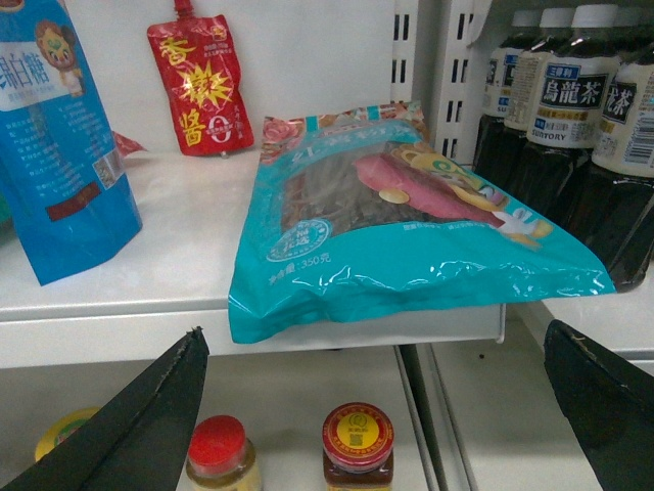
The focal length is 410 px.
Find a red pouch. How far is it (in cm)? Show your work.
Location: (199, 88)
Endpoints: (165, 87), (239, 66)
Span in the image = √((239 - 165)² + (87 - 66)²) = 77 px
Physical span ≈ 9.1 cm
Depth = focal length × physical span / span in the image = 410 × 9.1 / 77 = 48.5 cm
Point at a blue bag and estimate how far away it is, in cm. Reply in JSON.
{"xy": [56, 133], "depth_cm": 25.6}
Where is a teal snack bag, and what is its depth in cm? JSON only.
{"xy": [388, 235], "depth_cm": 23.3}
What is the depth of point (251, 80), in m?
0.496
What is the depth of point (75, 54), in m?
0.280
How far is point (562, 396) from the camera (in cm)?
9.3
